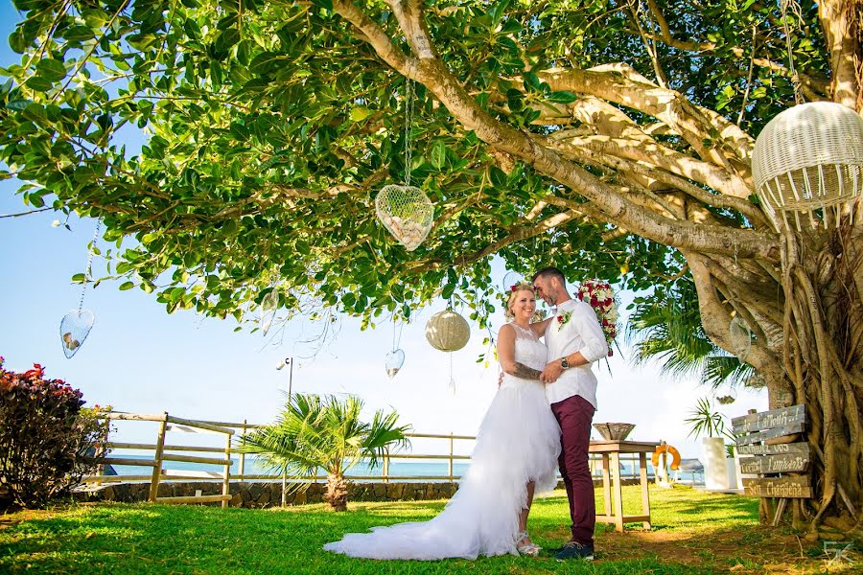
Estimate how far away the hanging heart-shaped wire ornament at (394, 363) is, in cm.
627.3
